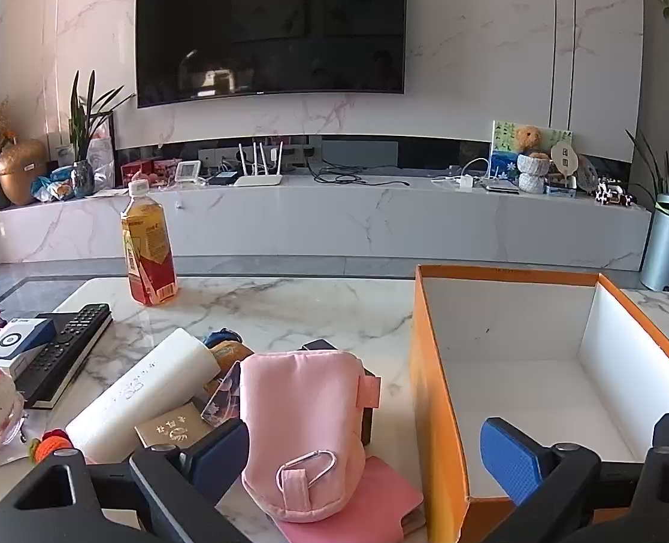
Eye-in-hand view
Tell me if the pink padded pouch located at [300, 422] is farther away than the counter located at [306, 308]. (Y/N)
N

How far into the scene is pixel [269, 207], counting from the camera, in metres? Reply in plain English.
1.80 m.

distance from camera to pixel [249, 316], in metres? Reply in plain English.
Estimated at 0.58 m.

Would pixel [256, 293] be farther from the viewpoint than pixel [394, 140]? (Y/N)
N

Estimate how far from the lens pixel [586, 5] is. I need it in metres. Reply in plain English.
Roughly 1.54 m.

